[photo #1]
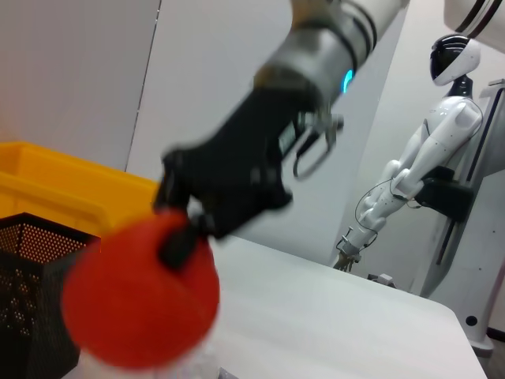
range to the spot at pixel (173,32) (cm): 82
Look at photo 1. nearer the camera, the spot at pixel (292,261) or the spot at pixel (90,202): spot at pixel (90,202)
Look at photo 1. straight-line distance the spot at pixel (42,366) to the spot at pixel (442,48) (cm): 198
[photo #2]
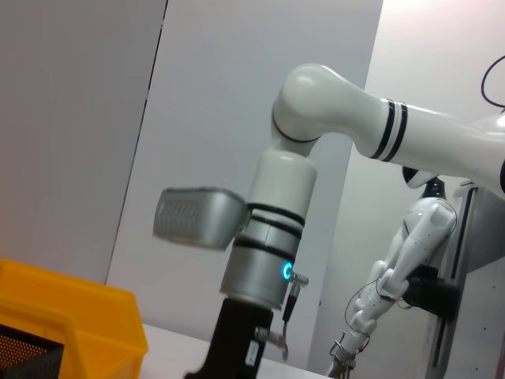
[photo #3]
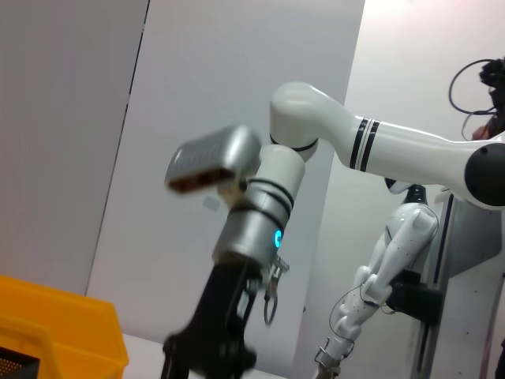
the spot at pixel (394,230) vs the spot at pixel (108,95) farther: spot at pixel (394,230)
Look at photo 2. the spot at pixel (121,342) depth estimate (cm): 58
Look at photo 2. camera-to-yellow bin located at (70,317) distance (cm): 45
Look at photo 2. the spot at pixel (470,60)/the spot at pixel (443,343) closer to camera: spot at pixel (443,343)
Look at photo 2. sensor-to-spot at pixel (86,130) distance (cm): 75
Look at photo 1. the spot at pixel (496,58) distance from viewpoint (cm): 231
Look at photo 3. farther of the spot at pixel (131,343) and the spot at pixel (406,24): spot at pixel (406,24)
